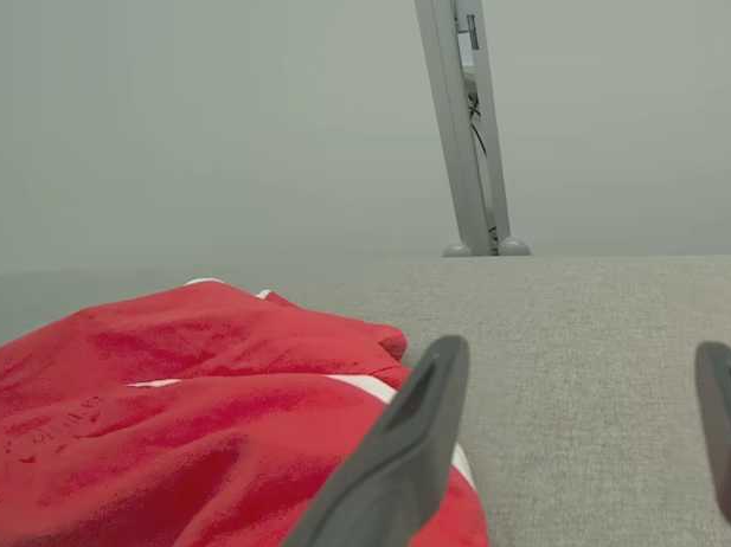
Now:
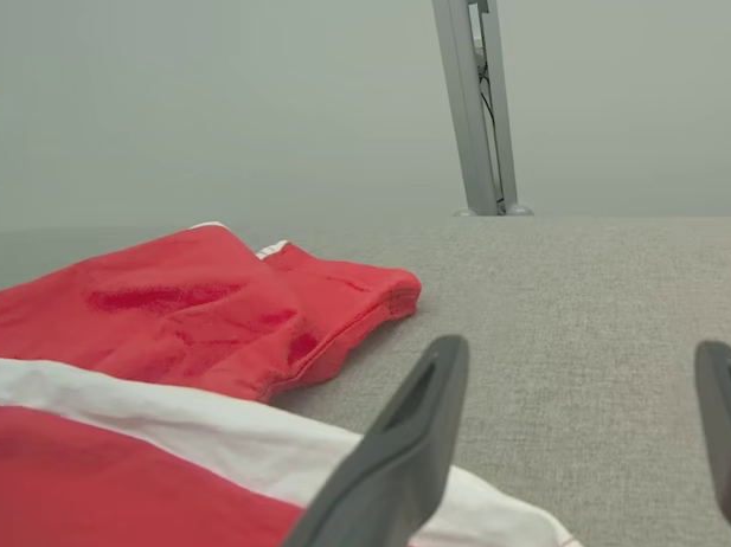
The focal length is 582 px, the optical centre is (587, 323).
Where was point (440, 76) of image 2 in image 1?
[430, 110]
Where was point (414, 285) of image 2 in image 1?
[401, 340]
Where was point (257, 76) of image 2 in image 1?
[247, 112]
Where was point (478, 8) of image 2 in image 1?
[468, 40]
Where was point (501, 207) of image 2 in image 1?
[494, 238]
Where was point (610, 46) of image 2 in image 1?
[600, 79]
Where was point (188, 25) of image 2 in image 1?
[177, 62]
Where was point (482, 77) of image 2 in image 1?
[473, 110]
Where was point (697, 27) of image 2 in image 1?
[686, 59]
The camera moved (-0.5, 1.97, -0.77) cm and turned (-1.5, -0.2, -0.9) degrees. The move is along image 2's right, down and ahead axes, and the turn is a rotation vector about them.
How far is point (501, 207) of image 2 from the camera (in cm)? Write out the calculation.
Same point in image 1: (494, 238)
Lens distortion: small
With the camera's turn undone = (494, 238) rotated by (1.5, 0.2, 0.9) degrees = (497, 221)
Disparity in y = 221 − 207 = 14 px
Pixels from centre = 221 − 323 = -102 px
Depth = (focal length × move down − pixels from centre × move ahead) / disparity = (582 × 1.97 − (-102) × (-0.77)) / 14 = (1146.54 − 78.54) / 14 = 1068 / 14 = 76.3 cm
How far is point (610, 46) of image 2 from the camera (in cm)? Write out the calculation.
Same point in image 1: (600, 79)
Lens distortion: small
With the camera's turn undone = (600, 79) rotated by (1.5, 0.2, 0.9) degrees = (606, 61)
Disparity in y = 61 − 46 = 15 px
Pixels from centre = 61 − 323 = -262 px
Depth = (focal length × move down − pixels from centre × move ahead) / disparity = (582 × 1.97 − (-262) × (-0.77)) / 15 = (1146.54 − 201.74) / 15 = 944.8 / 15 = 63.0 cm
